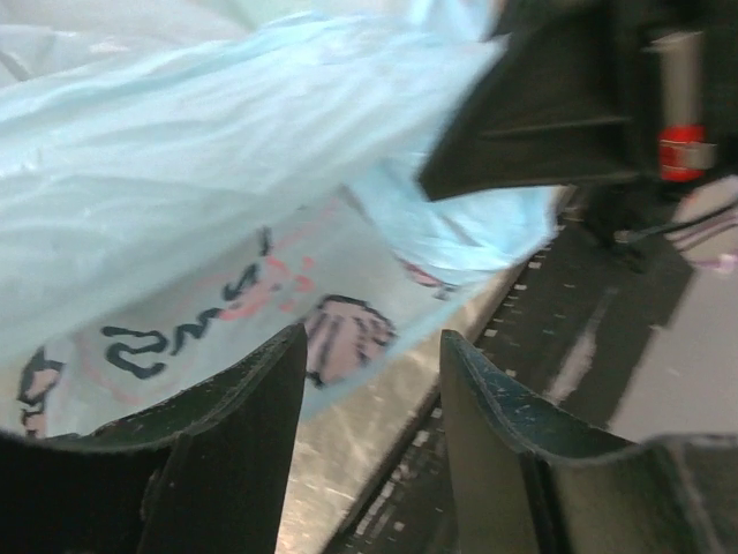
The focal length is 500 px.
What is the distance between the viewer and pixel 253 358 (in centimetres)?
11.7

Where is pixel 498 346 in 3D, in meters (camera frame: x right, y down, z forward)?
(0.084, 0.045, 0.317)

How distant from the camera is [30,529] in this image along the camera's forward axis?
0.141 feet

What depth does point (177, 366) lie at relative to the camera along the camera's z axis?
10.13 inches

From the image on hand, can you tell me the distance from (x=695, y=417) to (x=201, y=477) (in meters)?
0.400

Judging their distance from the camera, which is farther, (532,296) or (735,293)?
(735,293)

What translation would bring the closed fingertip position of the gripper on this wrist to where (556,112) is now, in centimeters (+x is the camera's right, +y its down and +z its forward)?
(5.9, -7.2, 0.9)

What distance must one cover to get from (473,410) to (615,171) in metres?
0.118

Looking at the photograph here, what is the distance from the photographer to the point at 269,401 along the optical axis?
0.107m

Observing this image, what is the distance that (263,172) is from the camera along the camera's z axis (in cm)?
26.3

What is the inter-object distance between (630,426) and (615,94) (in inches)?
10.57

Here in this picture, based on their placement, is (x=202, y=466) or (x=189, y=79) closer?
(x=202, y=466)

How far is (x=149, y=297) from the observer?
25.6 cm

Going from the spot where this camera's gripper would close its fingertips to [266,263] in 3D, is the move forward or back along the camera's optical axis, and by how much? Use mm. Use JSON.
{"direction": "forward", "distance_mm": 128}

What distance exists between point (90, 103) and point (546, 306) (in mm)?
291

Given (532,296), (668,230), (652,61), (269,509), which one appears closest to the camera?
(269,509)

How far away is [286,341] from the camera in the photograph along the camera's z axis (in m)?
0.129

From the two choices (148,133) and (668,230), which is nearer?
(148,133)

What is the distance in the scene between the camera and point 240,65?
0.954 feet

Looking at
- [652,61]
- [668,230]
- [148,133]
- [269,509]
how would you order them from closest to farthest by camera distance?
[269,509]
[652,61]
[148,133]
[668,230]

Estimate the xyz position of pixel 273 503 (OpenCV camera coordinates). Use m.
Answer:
(-0.022, 0.052, 0.114)

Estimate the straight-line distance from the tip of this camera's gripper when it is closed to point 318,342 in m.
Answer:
0.136

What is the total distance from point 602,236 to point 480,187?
215 mm

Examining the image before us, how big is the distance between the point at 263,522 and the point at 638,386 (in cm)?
32.3

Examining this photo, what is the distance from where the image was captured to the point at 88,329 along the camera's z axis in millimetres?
247

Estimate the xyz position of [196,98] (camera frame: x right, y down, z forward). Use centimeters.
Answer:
(-9.1, -9.4, 26.8)

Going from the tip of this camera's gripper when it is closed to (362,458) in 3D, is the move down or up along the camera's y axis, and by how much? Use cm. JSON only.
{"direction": "down", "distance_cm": 8.5}
